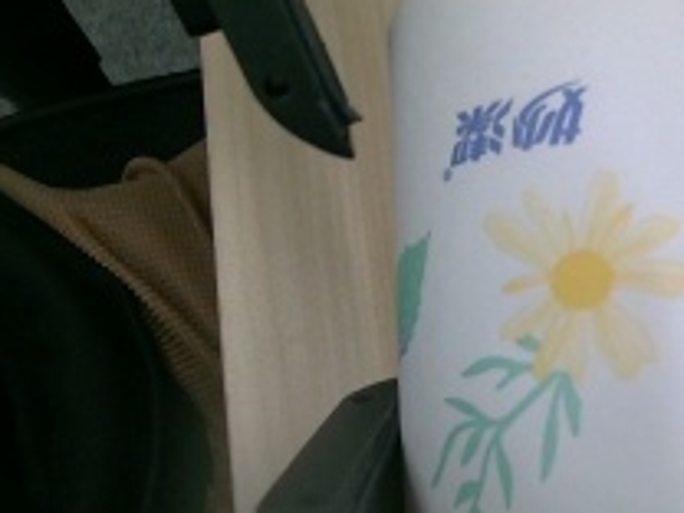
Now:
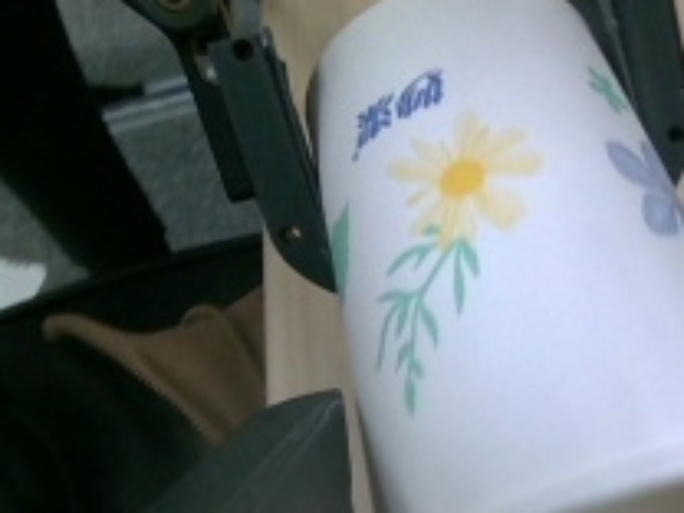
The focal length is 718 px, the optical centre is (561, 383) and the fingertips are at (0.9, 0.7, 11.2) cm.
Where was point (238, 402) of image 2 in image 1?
[190, 275]
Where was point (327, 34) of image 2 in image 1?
out of view
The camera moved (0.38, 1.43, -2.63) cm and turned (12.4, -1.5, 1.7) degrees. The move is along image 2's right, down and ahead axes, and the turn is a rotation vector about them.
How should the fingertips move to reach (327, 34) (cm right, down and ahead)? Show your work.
In image 1: out of view, so can't triangulate
Estimated depth ≈ 27.9 cm
Right of the camera ≈ -9.2 cm
Down from the camera ≈ -13.7 cm
From the fingertips = (right, down, depth) - fingertips = (-9.2, -13.7, 27.9) - (0.9, 0.7, 11.2) = (-10.1, -14.4, 16.7) cm
Would closing now pinch that exact spot? no
